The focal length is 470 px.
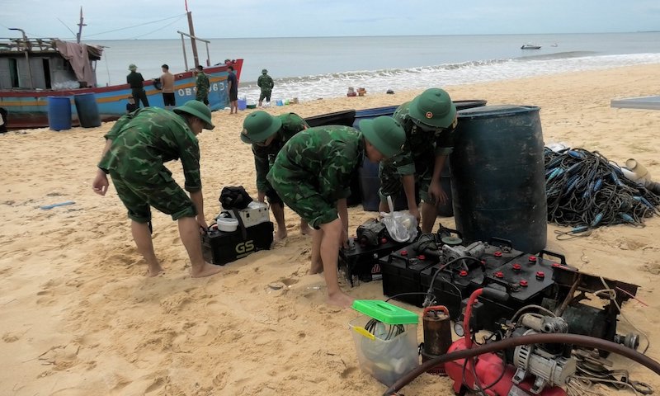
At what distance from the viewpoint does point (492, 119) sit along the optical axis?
3.55 metres

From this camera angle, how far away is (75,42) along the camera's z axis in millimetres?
15312

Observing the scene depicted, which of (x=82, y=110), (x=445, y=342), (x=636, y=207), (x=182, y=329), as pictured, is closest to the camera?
(x=445, y=342)

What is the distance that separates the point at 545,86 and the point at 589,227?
47.6 feet

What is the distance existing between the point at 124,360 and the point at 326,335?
1248 millimetres

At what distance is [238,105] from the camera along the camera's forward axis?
55.2ft

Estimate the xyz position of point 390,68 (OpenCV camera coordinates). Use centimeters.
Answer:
(492, -1054, 3834)

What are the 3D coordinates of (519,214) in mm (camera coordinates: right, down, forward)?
(1485, 126, 3707)

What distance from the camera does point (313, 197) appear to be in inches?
131

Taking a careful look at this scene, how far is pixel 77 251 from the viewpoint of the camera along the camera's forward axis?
473 cm

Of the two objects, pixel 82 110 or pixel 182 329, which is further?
pixel 82 110

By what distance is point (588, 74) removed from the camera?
20.4 metres

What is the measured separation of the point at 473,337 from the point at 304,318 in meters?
1.28

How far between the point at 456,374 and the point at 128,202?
9.61 feet

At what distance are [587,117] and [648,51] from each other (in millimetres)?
41678

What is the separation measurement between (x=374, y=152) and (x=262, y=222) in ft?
5.45

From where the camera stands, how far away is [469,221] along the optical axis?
3.88 metres

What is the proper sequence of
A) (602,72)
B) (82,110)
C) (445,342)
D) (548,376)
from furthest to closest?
(602,72) → (82,110) → (445,342) → (548,376)

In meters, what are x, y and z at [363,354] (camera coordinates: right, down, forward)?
(0.18, 0.83, 2.51)

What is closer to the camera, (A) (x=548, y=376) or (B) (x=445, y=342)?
(A) (x=548, y=376)

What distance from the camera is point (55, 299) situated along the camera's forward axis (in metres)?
3.74

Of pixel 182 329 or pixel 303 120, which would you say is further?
pixel 303 120

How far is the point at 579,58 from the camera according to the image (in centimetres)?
3697
